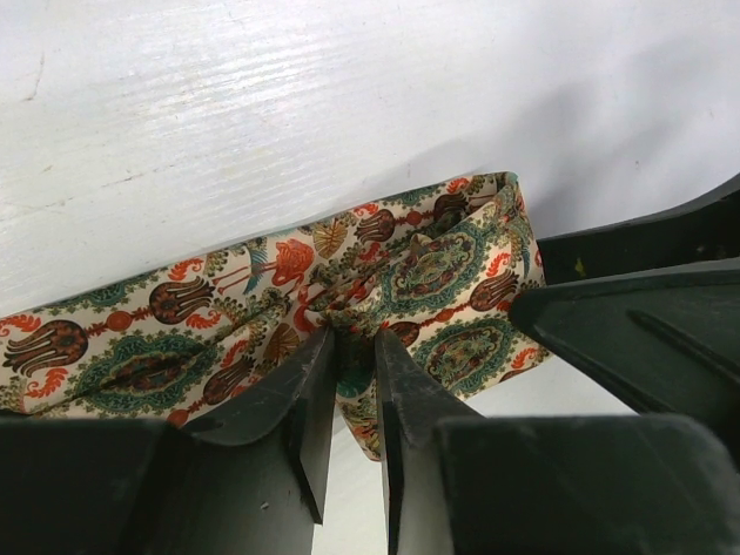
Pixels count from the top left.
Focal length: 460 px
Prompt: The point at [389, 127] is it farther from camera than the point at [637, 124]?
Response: no

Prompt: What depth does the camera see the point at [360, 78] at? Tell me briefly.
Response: The estimated depth of the point at [360, 78] from the camera is 159 millimeters.

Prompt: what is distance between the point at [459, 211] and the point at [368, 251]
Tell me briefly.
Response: The distance of the point at [459, 211] from the point at [368, 251] is about 41 millimeters.

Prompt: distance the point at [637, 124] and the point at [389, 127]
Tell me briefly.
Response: The point at [637, 124] and the point at [389, 127] are 172 millimeters apart.

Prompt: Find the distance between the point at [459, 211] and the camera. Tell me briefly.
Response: The estimated depth of the point at [459, 211] from the camera is 176 millimeters.

